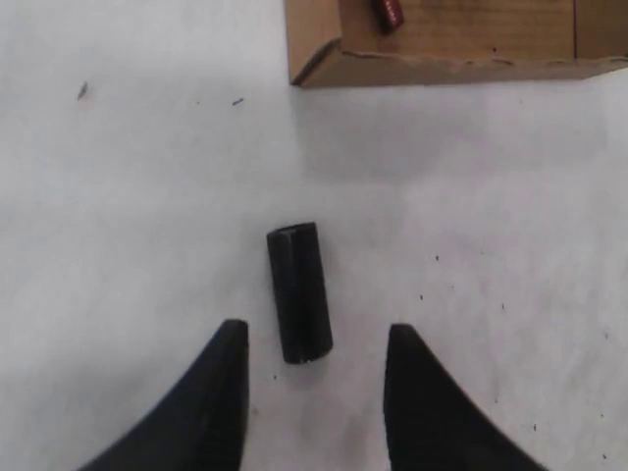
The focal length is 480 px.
How far is the sleeve at (299,290) from where the picture was taken?
approx. 14.4 centimeters
Depth comparison between the spot at pixel (474,452) and the spot at pixel (221,183): which is farther?
the spot at pixel (221,183)
Find the depth of the spot at pixel (86,17).
approx. 13.7 centimeters
For this image, is the spot at pixel (357,300) less than 20 centimeters away from the camera? True or false?
true
